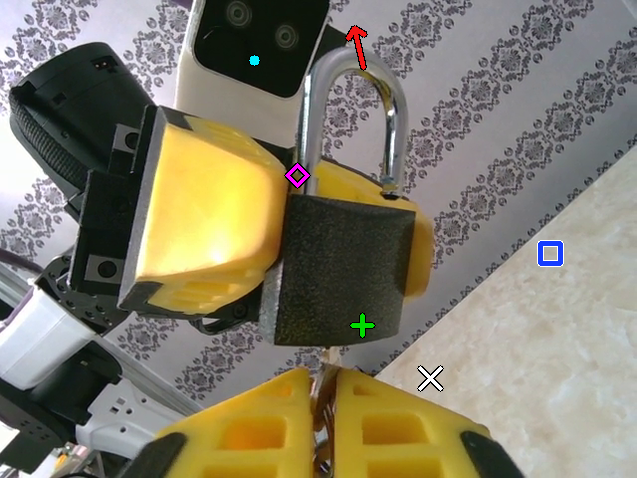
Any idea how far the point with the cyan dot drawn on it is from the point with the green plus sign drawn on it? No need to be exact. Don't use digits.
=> One hundred eight millimetres
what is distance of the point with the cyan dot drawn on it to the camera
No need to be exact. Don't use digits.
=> One hundred forty-one millimetres
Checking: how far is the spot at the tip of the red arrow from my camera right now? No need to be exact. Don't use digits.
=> Five hundred eighty-three millimetres
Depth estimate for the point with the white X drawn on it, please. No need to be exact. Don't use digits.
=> Five hundred fifty-five millimetres
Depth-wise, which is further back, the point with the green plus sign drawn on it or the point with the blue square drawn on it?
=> The point with the blue square drawn on it
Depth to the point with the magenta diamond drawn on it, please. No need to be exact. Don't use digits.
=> Seventy-three millimetres
